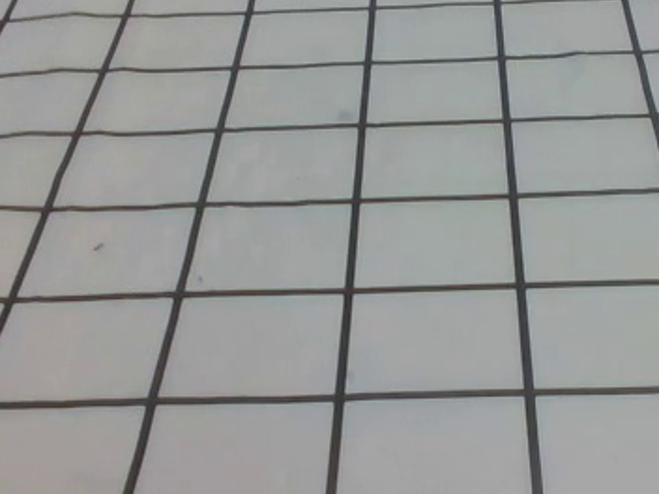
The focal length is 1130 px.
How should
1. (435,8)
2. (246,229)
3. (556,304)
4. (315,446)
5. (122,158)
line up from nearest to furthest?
(315,446) < (556,304) < (246,229) < (122,158) < (435,8)

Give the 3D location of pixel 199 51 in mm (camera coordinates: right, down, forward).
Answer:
(-49, -74, 431)

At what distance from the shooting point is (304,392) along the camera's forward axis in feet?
0.974

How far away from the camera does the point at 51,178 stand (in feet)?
1.244

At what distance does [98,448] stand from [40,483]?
1.6 cm

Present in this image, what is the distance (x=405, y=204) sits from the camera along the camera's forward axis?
35.0 cm

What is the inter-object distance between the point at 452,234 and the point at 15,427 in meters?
0.132

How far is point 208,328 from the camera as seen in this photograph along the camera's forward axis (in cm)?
31.9

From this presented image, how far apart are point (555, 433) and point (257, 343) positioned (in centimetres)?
8.5

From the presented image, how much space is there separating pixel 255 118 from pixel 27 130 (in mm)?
80

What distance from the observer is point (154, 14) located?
45.5cm

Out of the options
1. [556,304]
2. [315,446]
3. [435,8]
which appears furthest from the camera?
[435,8]

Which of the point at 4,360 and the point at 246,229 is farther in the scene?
the point at 246,229

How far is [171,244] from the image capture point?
34.8 cm

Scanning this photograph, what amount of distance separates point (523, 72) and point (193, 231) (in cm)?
13.3

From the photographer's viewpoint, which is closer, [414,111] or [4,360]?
[4,360]

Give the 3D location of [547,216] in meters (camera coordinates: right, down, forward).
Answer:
(0.066, -0.009, 0.338)

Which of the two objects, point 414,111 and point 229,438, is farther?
point 414,111

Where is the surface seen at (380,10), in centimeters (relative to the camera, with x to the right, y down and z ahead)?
(2.0, -9.2, 44.0)

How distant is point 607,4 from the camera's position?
1.402ft

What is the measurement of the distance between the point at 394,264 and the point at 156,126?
0.113m

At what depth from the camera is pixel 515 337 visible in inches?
11.90

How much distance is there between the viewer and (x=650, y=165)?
1.151 ft
